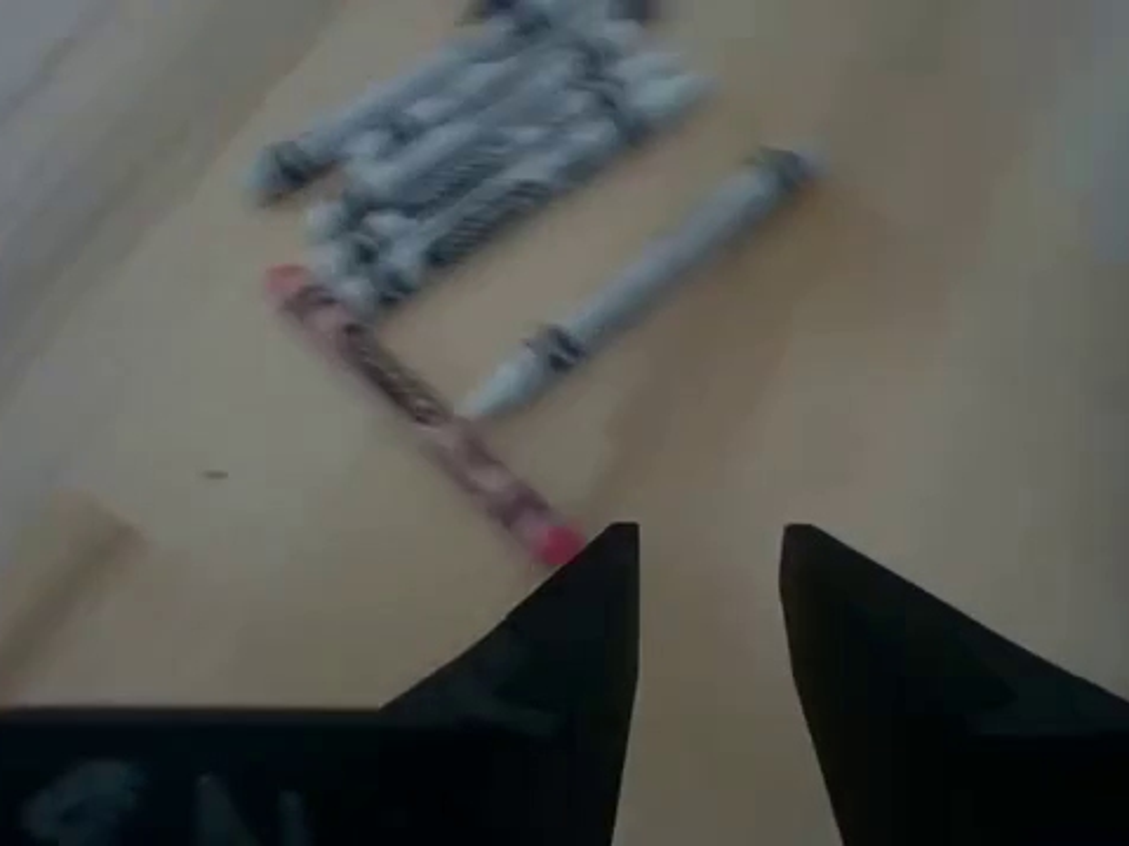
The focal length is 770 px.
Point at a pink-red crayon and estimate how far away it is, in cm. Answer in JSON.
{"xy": [513, 504], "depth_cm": 15.2}
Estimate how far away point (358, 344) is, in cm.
15.9
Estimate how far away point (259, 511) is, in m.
0.153
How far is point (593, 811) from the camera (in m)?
0.066
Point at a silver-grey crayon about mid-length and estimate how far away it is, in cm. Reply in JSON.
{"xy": [753, 191], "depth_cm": 16.8}
